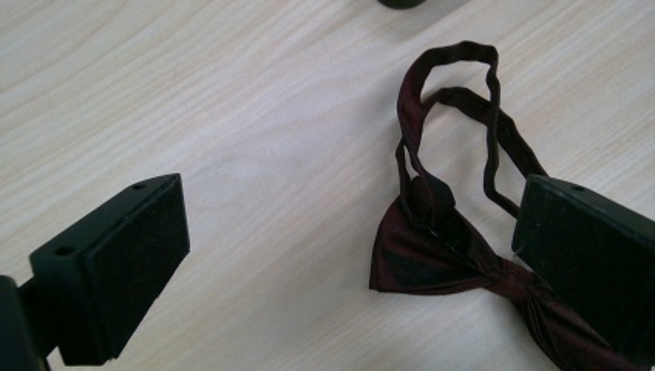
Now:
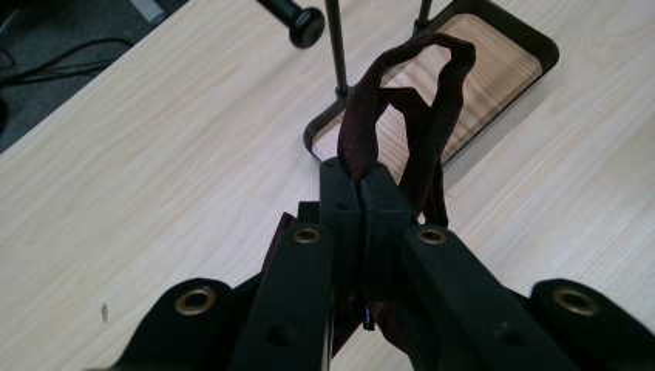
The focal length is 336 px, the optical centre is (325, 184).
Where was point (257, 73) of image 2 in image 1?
out of view
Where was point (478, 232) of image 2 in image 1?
[530, 43]
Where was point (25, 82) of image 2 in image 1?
out of view
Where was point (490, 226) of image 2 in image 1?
[549, 37]
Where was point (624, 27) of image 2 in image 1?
out of view
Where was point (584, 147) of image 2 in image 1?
out of view
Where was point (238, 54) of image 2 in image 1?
out of view
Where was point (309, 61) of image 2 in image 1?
out of view
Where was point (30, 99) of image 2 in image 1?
out of view
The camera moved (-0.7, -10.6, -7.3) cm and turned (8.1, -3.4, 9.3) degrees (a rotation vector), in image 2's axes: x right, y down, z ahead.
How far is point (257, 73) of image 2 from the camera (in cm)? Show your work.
In image 1: out of view, so can't triangulate
Depth by eye ≈ 33.1 cm
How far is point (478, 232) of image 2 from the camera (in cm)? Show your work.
In image 1: (530, 43)
Lens distortion: small
With the camera's turn undone = (530, 43) rotated by (-8.1, 3.4, -9.3) degrees = (524, 60)
Parallax in y = 60 - 232 = -172 px
Pixels from centre = 60 - 184 = -124 px
Depth = (focal length * move down - pixels from centre * move ahead) / parallax = (336 * (-10.6) - (-124) * (-7.3)) / (-172) = (-3561.6 - 905.2) / (-172) = -4466.8 / (-172) = 26.0 cm
